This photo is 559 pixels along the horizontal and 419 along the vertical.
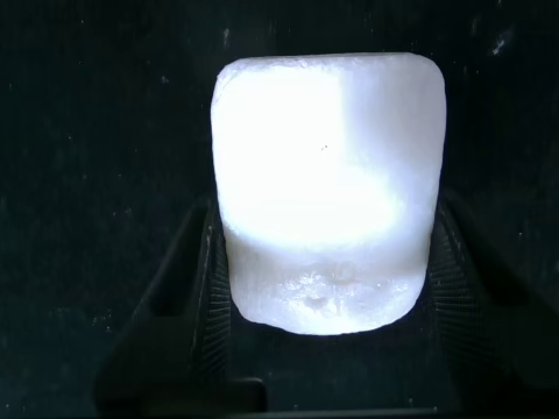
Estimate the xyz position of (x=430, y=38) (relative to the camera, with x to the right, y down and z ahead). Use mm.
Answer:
(42, -47, 101)

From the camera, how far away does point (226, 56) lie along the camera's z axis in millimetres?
103

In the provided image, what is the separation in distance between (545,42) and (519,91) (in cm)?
1.4

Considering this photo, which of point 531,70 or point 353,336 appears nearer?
point 531,70

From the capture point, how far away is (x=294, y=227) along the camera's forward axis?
0.344ft

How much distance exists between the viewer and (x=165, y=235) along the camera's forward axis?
0.127m

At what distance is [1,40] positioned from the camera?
0.101 metres

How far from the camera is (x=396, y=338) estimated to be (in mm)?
149

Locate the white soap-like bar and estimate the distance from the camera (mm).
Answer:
(324, 191), 100 mm

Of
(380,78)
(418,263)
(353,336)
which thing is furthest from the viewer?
(353,336)

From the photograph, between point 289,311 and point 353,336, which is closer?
point 289,311

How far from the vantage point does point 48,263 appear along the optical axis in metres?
0.132

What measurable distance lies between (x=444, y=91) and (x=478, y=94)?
1.8 centimetres

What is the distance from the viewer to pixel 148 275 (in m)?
0.134

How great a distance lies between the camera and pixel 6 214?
124 millimetres

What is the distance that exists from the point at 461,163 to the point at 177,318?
0.313 ft

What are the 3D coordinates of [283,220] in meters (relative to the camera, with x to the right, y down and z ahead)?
(0.001, 0.003, 0.104)
